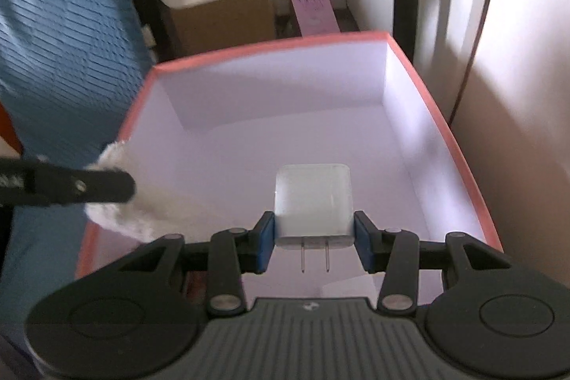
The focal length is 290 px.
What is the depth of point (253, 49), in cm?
33.4
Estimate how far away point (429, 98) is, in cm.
25.1
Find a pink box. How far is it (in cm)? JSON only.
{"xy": [310, 1], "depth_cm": 108.6}
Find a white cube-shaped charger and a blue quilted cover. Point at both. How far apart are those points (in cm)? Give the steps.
White cube-shaped charger: at (312, 195), depth ≈ 13.3 cm
Blue quilted cover: at (71, 61), depth ≈ 30.2 cm
Offset across the image ≈ 38.9 cm
Depth offset = 30.2 - 13.3 = 16.9 cm
Total distance = √(offset across the image² + depth offset²) = √(38.9² + 16.9²) = 42.4 cm
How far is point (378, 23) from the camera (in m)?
0.88
